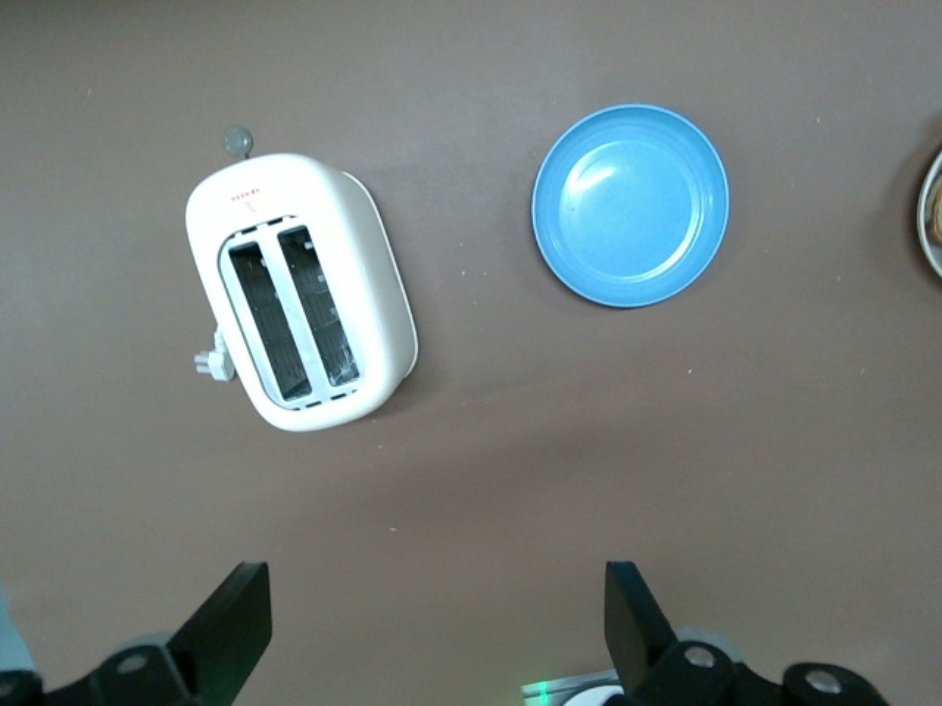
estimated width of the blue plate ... 0.196 m
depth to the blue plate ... 0.582 m
